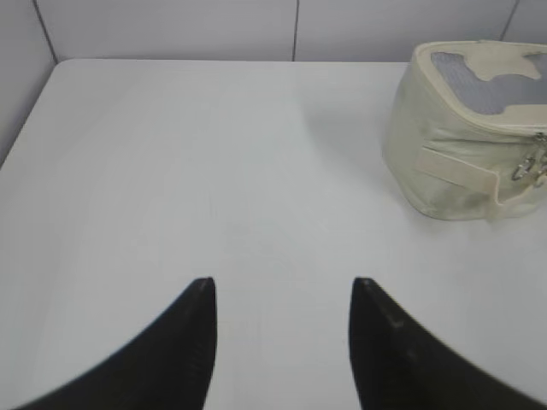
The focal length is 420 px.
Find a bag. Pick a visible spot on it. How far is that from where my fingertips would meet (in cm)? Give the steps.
Where the fingertips would meet: at (283, 315), depth ~ 12.0 cm
Bag: at (466, 144), depth ~ 41.8 cm
Ahead = object depth - fingertip depth = 41.8 - 12.0 = 29.8 cm
Right of the fingertips ~ 18.8 cm
Down from the fingertips ~ -8.1 cm
Straight-line distance = sqrt(ahead**2 + right**2 + down**2) = sqrt(29.8**2 + 18.8**2 + (-8.1)**2) = 36.2 cm
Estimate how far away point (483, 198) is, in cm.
46.0
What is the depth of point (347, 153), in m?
0.550
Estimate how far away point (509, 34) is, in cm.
76.8
